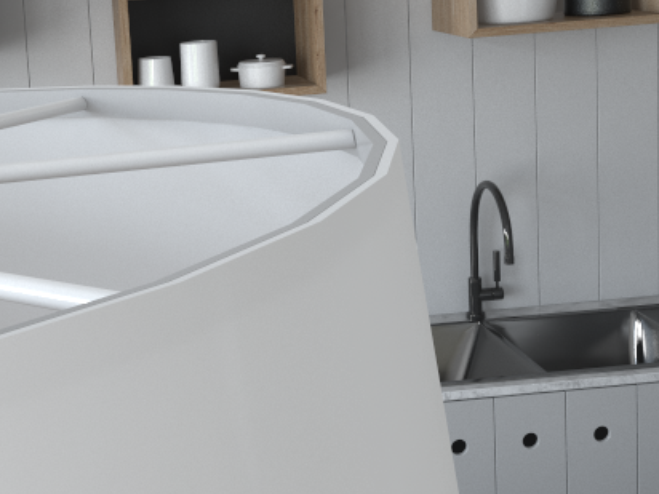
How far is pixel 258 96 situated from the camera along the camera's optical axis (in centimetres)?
42

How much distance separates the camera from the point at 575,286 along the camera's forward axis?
366 cm

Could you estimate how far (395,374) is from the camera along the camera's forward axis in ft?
0.90

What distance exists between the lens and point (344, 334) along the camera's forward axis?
25 centimetres

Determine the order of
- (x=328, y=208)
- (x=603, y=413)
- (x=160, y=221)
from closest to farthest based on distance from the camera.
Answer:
(x=328, y=208) < (x=160, y=221) < (x=603, y=413)

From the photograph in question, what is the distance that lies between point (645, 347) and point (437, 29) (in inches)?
35.8

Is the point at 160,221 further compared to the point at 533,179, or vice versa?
the point at 533,179

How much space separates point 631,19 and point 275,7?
31.3 inches

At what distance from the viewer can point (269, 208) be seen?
0.45 meters

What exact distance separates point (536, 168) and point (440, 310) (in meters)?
0.42

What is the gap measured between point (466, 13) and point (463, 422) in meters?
0.89

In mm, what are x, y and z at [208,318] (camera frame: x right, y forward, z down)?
(-18, 216, 11)

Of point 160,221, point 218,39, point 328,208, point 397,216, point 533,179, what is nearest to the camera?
point 328,208

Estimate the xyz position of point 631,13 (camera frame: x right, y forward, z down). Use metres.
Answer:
(0.67, 3.32, -0.53)

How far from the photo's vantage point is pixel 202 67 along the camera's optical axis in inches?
122

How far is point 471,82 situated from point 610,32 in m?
0.36

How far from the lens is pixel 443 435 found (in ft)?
1.06

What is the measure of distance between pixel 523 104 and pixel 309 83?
611mm

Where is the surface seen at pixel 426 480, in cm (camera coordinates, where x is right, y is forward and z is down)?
(2, 29, 5)

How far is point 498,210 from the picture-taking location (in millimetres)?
3580

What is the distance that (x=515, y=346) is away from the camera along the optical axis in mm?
3529

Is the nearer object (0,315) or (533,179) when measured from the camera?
(0,315)

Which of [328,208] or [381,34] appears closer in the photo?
[328,208]
